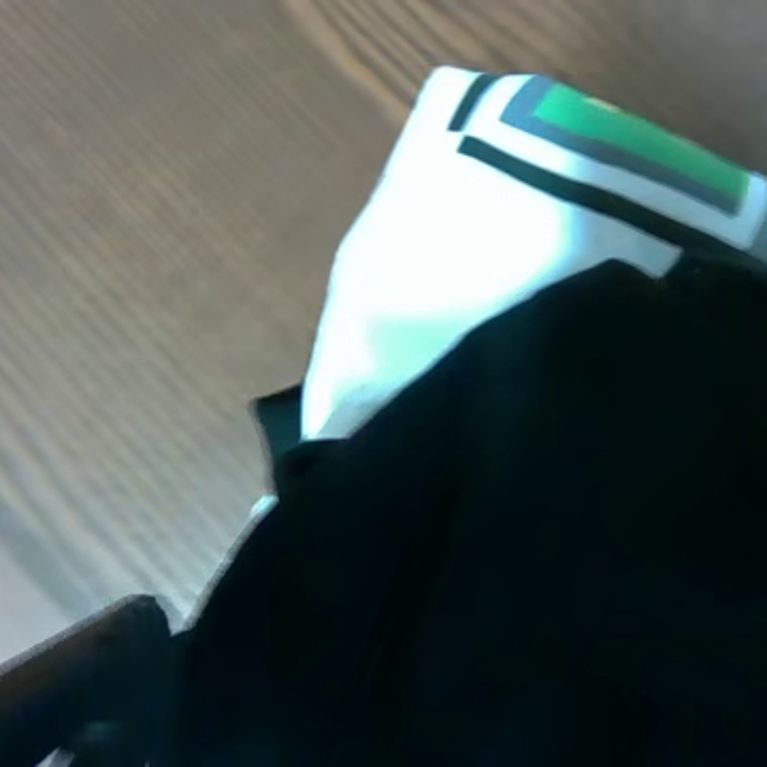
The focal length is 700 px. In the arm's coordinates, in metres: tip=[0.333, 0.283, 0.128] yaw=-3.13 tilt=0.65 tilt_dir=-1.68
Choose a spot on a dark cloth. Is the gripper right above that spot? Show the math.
Dark cloth: pixel (691, 478)
Spot straight below the gripper: (473, 628)
Offset right in the picture ≈ 0.034 m
Offset up in the picture ≈ 0.022 m
Picture right, in the arm's axes = (cos(yaw), sin(yaw)) = (cos(-3.13), sin(-3.13)) = (-1.000, -0.012)
Picture up, in the arm's axes = (-sin(yaw), cos(yaw)) = (0.012, -1.000)
Move = offset right × picture right + offset up × picture up = 0.034 × (-1.000, -0.012) + 0.022 × (0.012, -1.000) = (-0.034, -0.022) m
Goal = tip + move = (0.333, 0.283) + (-0.034, -0.022) = (0.299, 0.261) m
Distance to move = √((-0.034)² + (-0.022)²) = 0.040 m
Lined up (within 0.02 m)? 0.040 ≥ 0.02, so no
